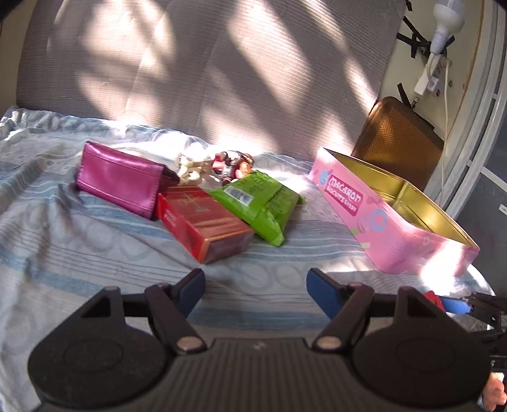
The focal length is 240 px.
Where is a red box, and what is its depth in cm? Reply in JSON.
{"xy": [203, 225], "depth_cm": 17.9}
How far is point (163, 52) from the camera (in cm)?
29.7
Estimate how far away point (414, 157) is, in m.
0.526
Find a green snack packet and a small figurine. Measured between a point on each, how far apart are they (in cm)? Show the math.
Green snack packet: at (260, 203), depth: about 24.1 cm
Small figurine: at (233, 163), depth: about 28.6 cm
Difference in the image plane: about 6.2 cm
Depth difference = 28.6 - 24.1 = 4.5 cm
Distance = sqrt(difference in the image plane^2 + depth difference^2) = sqrt(6.2^2 + 4.5^2) = 7.7 cm
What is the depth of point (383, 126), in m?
0.455
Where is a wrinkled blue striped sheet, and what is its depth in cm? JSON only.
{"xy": [79, 247], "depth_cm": 13.8}
